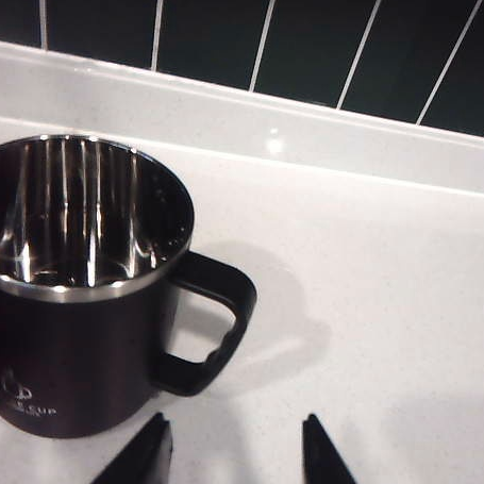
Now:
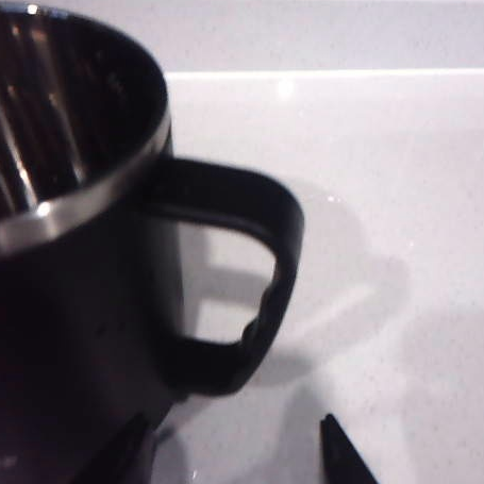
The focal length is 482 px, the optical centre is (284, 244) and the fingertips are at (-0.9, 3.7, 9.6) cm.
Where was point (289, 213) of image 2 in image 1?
[248, 293]
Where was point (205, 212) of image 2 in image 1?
[204, 288]
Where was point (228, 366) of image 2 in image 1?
[193, 374]
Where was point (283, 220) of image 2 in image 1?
[244, 297]
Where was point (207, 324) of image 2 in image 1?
[181, 346]
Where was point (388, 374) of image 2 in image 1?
[300, 404]
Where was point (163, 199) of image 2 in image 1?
[181, 277]
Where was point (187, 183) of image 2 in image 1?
[196, 269]
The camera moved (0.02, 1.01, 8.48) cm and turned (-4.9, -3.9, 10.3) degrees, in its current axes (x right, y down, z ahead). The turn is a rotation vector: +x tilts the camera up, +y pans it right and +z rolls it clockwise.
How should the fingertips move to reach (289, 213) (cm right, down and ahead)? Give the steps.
In image 1: (248, 293)
Lens distortion: small
With the camera's turn undone = (248, 293) rotated by (4.9, 3.9, -10.3) degrees = (286, 254)
Disparity in y = 254 - 213 = 41 px
Pixels from centre = 254 - 244 = 10 px
Depth = (focal length · move down - pixels from centre · move ahead) / disparity = (482 · 1.01 - 10 · 8.48) / 41 = (486.82 - 84.8) / 41 = 402.02 / 41 = 9.8 cm
Right of the camera = (x - centre x) · depth / focal length = (289 - 284) · 9.8 / 482 = 0.1 cm
Down from the camera = (y - centre y) · depth / focal length = (213 - 244) · 9.8 / 482 = -0.6 cm
From the fingertips = (right, down, depth) - fingertips = (0.1, -0.6, 9.8) - (-0.9, 3.7, 9.6) = (1.0, -4.3, 0.2) cm
Is that point where the fingertips would close? no
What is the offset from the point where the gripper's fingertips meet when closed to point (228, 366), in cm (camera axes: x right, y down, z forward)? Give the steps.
In image 1: (193, 374)
Lens distortion: small
With the camera's turn undone = (193, 374) rotated by (4.9, 3.9, -10.3) degrees = (248, 341)
Disparity in y = 341 - 366 = -25 px
Pixels from centre = 341 - 244 = 97 px
Depth = (focal length · move down - pixels from centre · move ahead) / disparity = (482 · 1.01 - 97 · 8.48) / (-25) = (486.82 - 822.56) / (-25) = -335.74 / (-25) = 13.4 cm
Right of the camera = (x - centre x) · depth / focal length = (228 - 284) · 13.4 / 482 = -1.6 cm
Down from the camera = (y - centre y) · depth / focal length = (366 - 244) · 13.4 / 482 = 3.4 cm
From the fingertips = (right, down, depth) - fingertips = (-1.6, 3.4, 13.4) - (-0.9, 3.7, 9.6) = (-0.7, -0.3, 3.8) cm
Is that point where the fingertips would close? no
